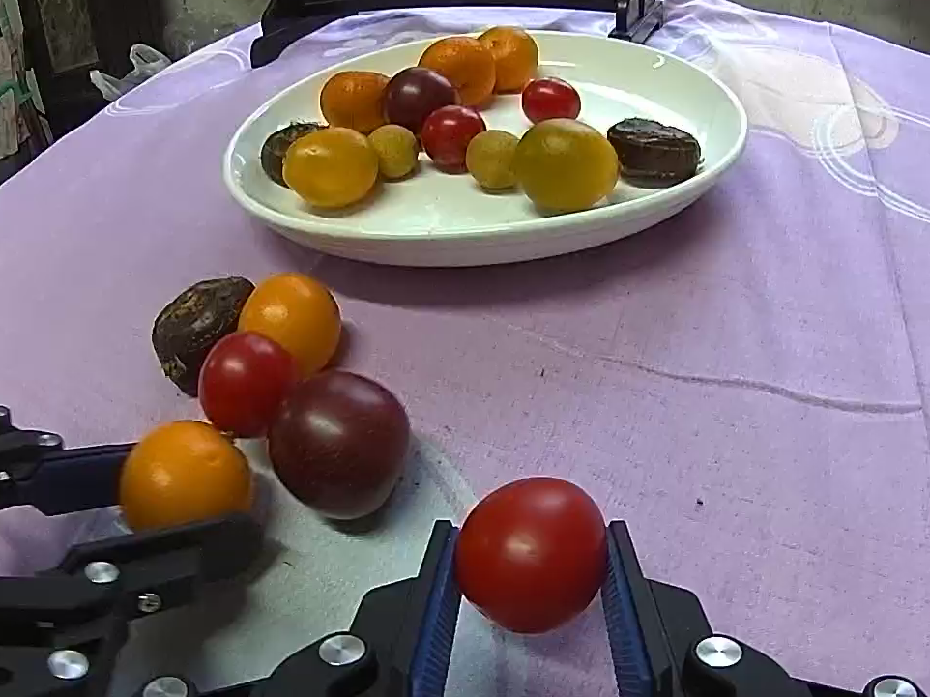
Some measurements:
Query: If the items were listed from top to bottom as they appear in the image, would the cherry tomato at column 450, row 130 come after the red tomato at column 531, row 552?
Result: No
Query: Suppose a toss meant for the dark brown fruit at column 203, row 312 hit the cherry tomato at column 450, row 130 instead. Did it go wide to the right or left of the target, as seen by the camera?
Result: Right
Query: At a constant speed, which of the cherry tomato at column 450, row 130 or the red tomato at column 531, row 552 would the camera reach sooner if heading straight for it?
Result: The red tomato
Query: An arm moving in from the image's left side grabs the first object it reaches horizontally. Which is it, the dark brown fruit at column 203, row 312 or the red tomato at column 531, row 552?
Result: The dark brown fruit
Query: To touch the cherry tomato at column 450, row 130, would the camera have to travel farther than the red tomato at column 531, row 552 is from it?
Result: Yes
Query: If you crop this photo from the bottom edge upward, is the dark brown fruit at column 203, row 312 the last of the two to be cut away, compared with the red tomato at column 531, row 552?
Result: Yes
